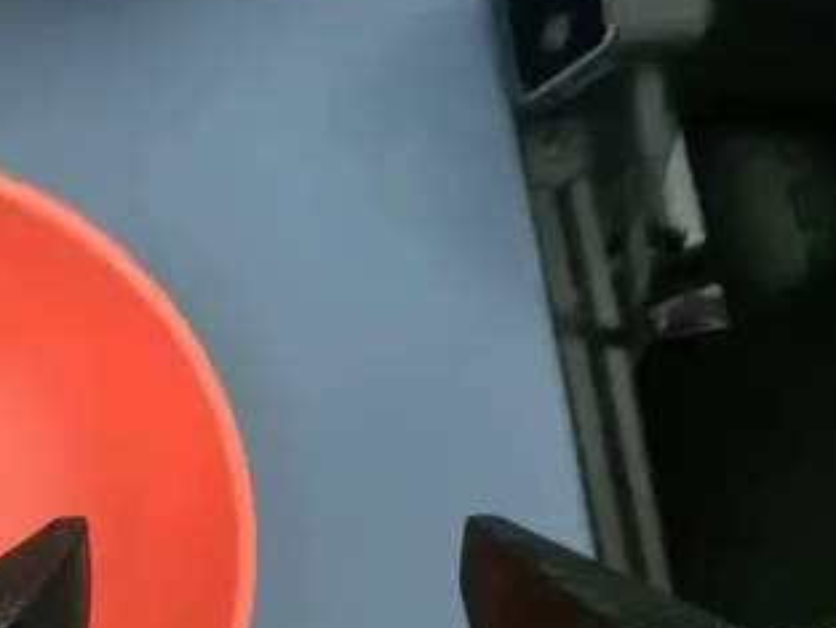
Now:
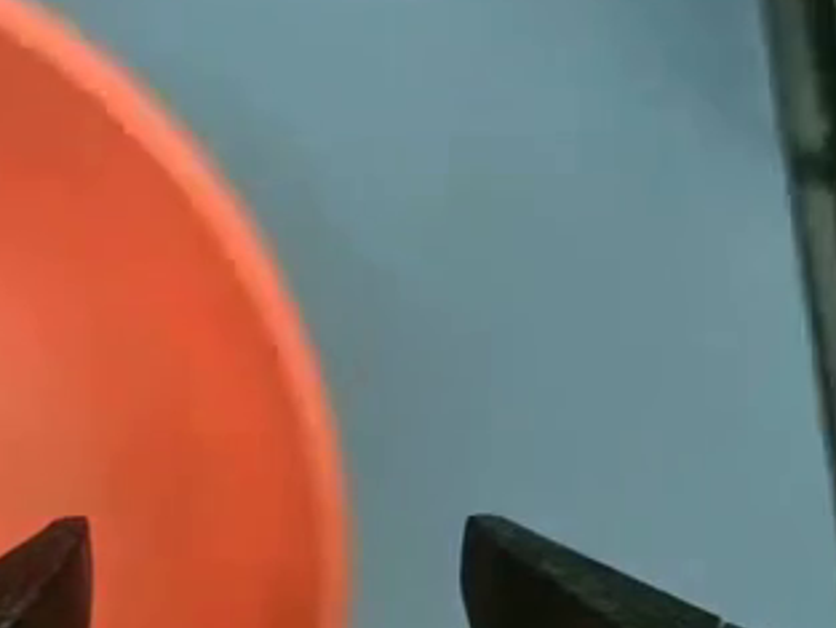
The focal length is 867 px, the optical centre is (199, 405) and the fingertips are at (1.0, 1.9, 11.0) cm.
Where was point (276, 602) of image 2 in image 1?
[203, 611]
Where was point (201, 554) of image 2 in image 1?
[155, 580]
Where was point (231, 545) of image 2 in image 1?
[178, 569]
